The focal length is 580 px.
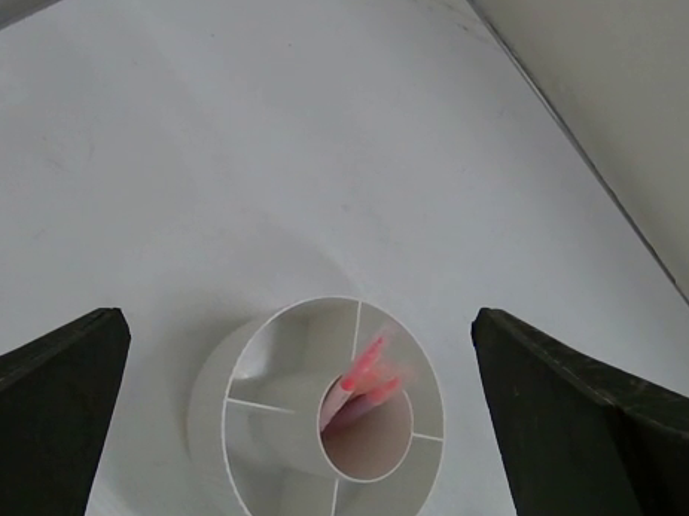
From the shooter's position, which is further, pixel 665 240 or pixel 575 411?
pixel 665 240

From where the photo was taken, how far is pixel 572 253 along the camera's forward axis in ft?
2.05

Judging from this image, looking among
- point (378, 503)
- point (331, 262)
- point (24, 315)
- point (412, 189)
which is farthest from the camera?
point (412, 189)

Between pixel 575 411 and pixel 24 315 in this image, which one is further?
pixel 24 315

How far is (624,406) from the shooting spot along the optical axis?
0.275 feet

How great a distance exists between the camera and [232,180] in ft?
1.44

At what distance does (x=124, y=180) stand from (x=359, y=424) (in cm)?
22.7

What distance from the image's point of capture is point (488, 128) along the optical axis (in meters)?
0.60

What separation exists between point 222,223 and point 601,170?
19.10 inches

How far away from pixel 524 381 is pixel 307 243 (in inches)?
13.82

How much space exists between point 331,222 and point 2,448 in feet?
1.29

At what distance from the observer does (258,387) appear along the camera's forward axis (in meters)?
0.40

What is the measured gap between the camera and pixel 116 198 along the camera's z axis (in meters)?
0.39

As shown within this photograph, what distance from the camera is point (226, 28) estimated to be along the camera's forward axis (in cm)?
46.6

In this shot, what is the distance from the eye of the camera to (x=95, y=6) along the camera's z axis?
0.41m

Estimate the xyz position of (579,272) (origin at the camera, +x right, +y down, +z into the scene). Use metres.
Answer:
(0.248, 0.016, 0.625)

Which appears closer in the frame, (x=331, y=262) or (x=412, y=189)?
(x=331, y=262)

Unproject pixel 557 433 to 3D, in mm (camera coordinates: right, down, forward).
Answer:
(36, 30, 101)

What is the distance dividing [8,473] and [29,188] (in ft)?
1.04

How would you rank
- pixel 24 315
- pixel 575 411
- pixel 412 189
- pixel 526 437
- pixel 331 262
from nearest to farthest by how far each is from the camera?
pixel 575 411 < pixel 526 437 < pixel 24 315 < pixel 331 262 < pixel 412 189

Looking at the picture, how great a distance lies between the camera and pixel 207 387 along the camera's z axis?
0.34 meters

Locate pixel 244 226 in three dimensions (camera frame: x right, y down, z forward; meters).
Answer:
(-0.075, -0.023, 0.435)

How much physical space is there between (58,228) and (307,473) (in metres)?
0.22
